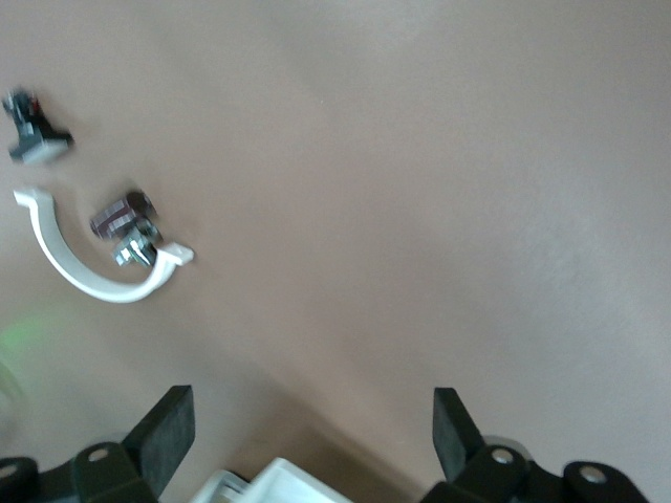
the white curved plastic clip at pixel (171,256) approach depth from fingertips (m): 0.254
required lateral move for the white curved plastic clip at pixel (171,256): left
